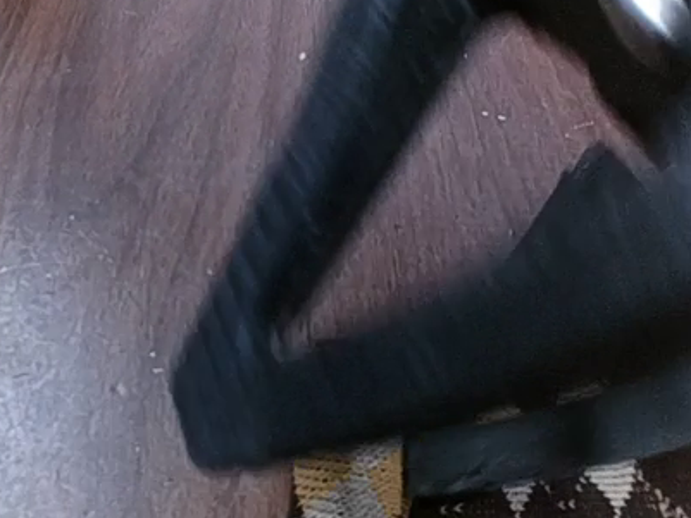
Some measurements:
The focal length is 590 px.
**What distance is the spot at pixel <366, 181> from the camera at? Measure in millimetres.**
I'd say 65 mm.

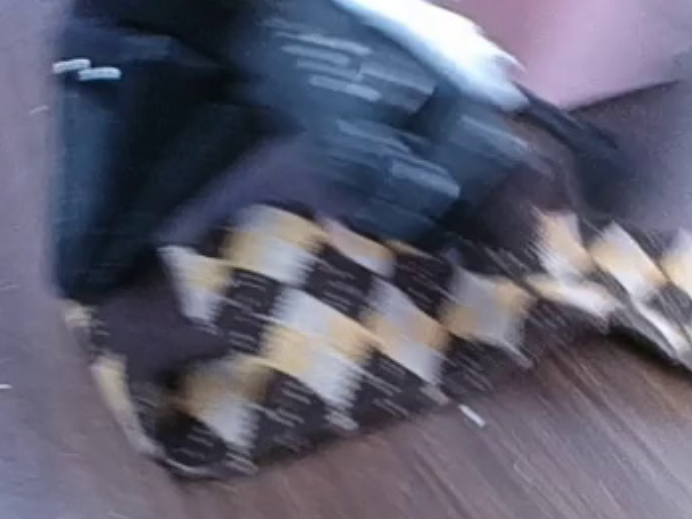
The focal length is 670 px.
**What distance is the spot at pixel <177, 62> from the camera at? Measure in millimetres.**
I'd say 144 mm.

